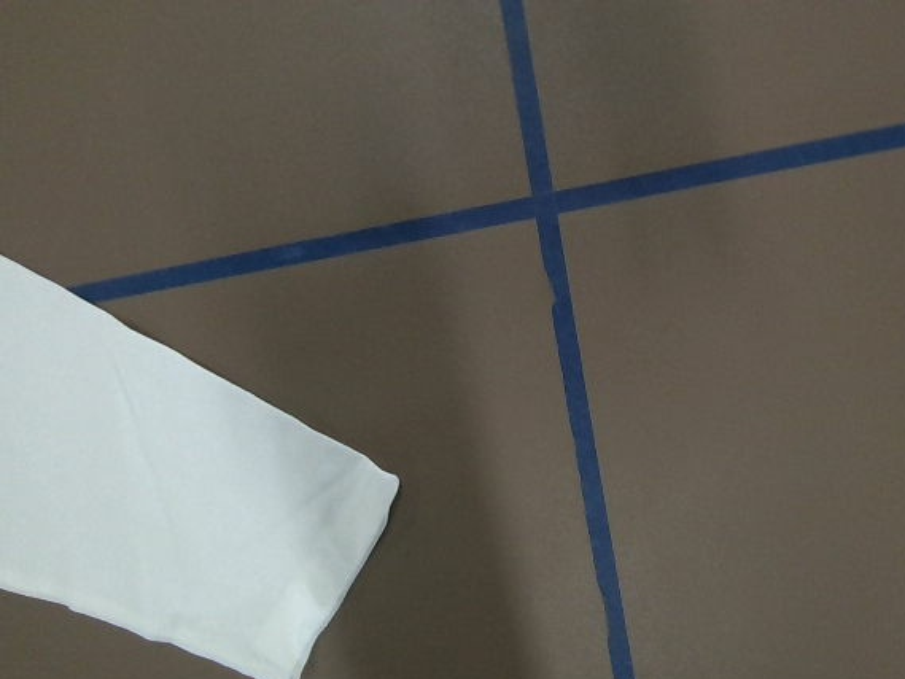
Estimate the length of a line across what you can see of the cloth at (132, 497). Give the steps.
True size ≈ 14.1 cm
Edge pixels: (72, 607), (204, 370)
Apparent size = √((204 - 72)² + (607 - 370)²) = 271 px
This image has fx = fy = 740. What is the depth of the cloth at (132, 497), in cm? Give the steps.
Depth = focal length × true size / apparent size = 740 × 14.1 / 271 = 38.5 cm
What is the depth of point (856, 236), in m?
0.322
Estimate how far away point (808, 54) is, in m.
0.317
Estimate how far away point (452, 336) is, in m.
0.341
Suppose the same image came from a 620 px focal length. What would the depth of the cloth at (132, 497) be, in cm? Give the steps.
Depth = focal length × true size / apparent size = 620 × 14.1 / 271 = 32.3 cm
